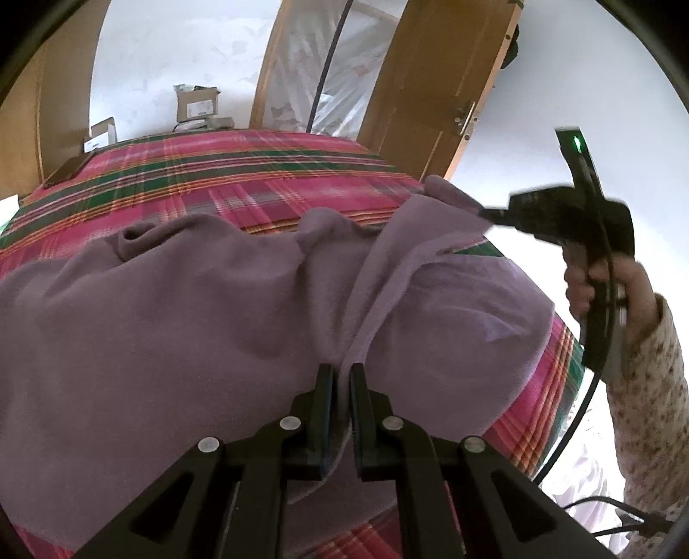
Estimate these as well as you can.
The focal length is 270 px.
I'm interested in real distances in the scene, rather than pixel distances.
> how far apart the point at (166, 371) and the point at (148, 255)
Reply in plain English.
It comes to 7.9 cm.
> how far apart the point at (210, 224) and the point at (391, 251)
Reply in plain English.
It comes to 12.3 cm.
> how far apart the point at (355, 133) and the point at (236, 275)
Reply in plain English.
It comes to 203.3 cm.
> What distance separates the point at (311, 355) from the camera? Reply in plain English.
I'd estimate 13.7 cm.
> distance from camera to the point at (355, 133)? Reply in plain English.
Around 172.4 cm.
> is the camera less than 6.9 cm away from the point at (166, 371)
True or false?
false
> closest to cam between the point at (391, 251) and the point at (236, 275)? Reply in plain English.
The point at (236, 275) is closer to the camera.
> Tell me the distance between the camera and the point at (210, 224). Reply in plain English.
The depth is 15.6 cm.
